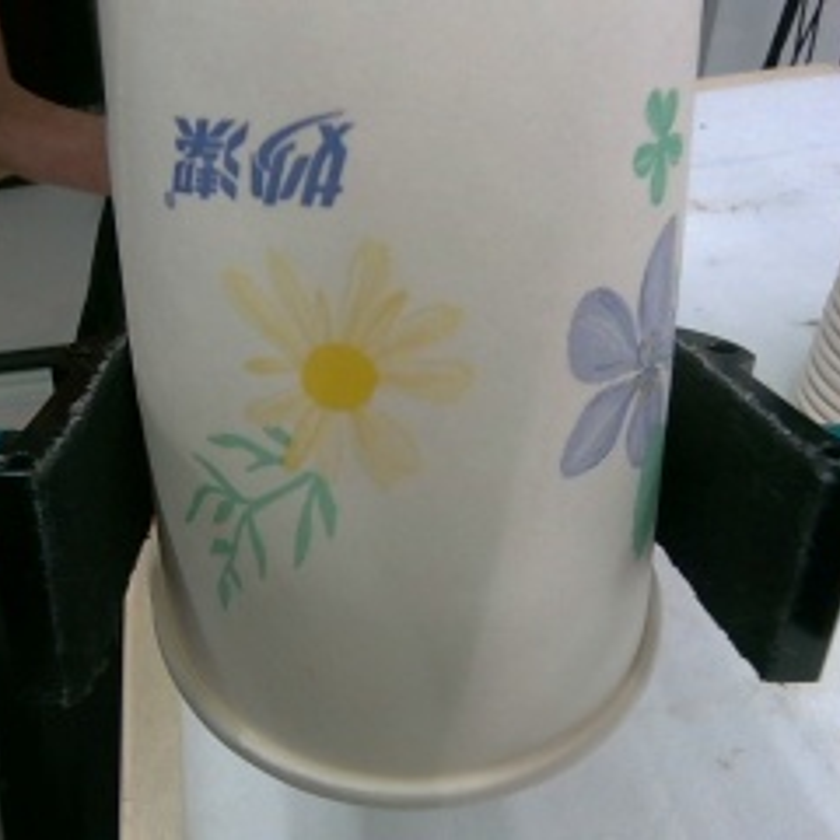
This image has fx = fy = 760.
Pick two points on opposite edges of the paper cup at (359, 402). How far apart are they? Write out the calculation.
True size ≈ 6.0 cm
Edge pixels: (141, 402), (663, 402)
Size in the image = 663 - 141 = 522 px
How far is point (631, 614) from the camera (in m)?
0.10
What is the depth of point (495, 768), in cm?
9.0
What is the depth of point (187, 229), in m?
0.08
